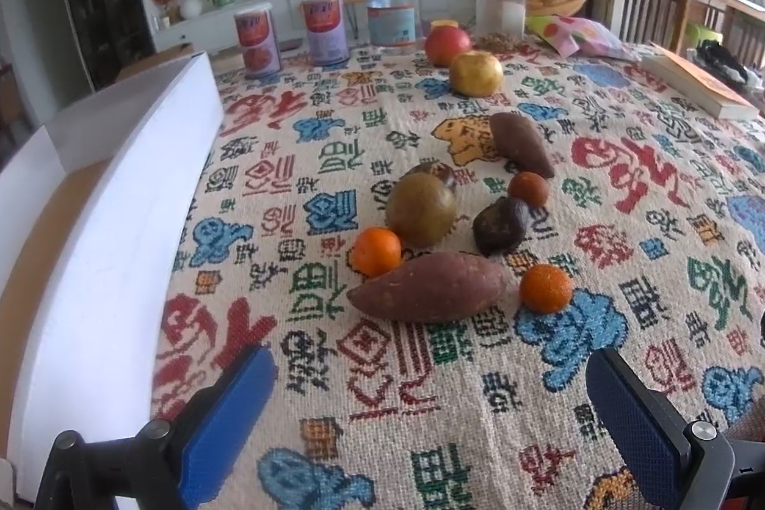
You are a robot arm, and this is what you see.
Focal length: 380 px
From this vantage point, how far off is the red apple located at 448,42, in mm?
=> Around 478 mm.
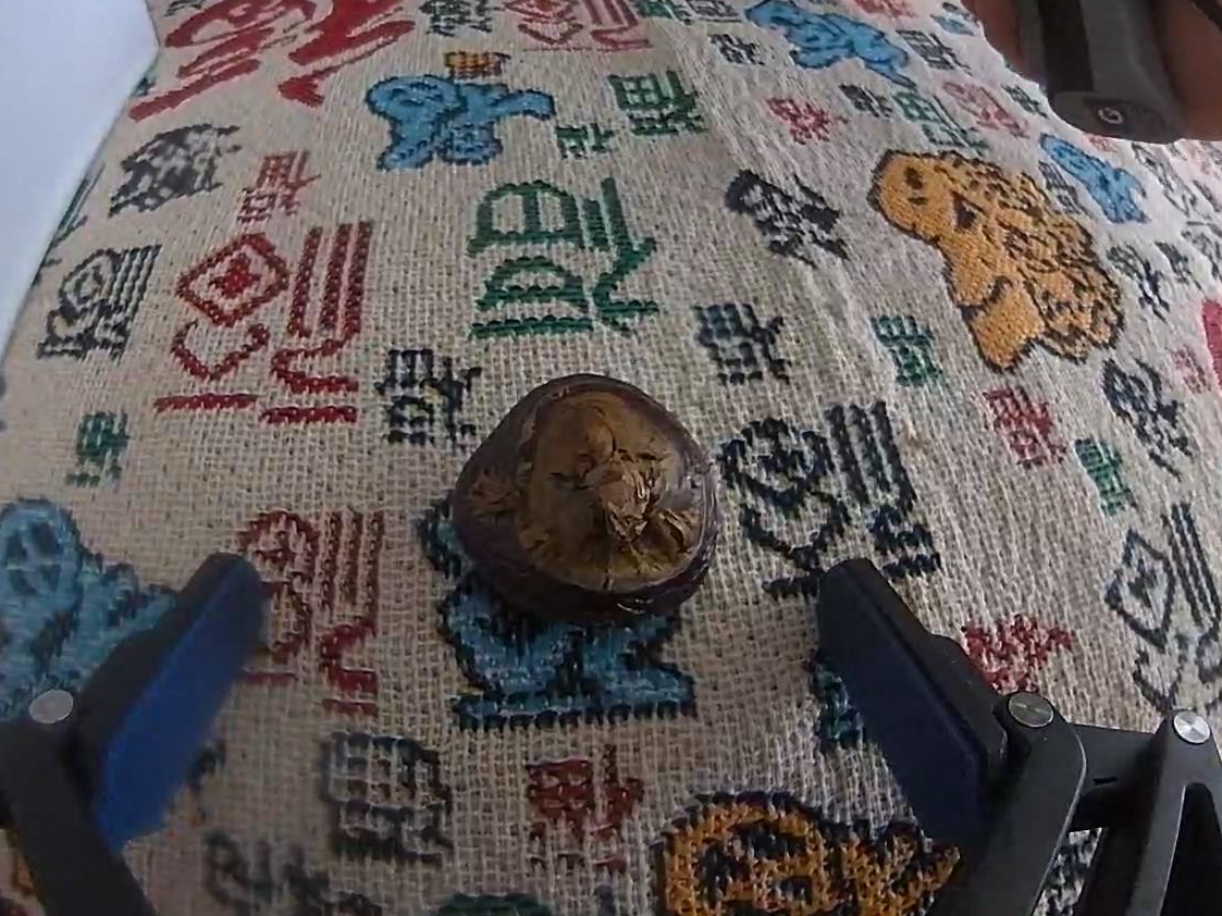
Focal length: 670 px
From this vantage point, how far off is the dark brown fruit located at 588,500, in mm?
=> Around 94 mm.
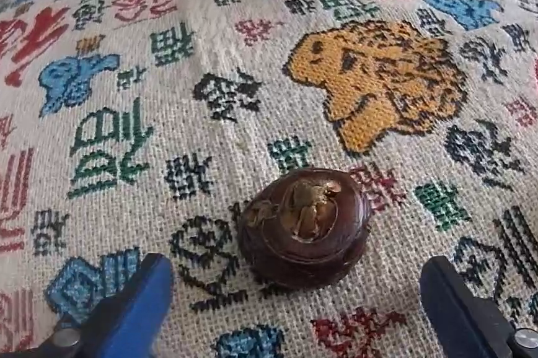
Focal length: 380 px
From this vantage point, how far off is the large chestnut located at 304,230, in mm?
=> Around 116 mm.
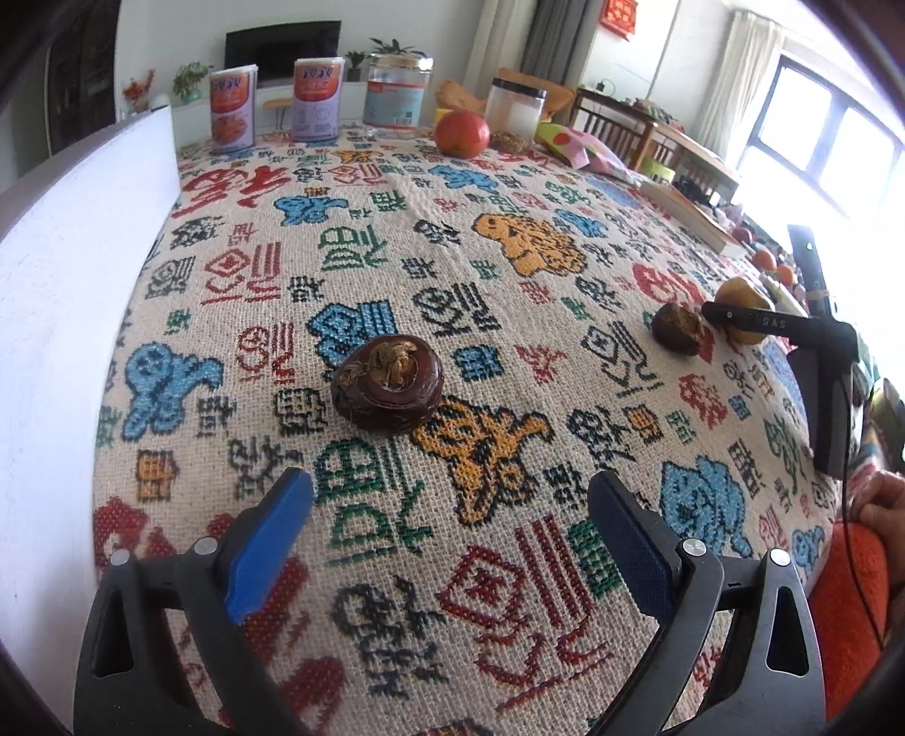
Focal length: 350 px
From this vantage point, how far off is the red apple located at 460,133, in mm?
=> Around 342 mm.
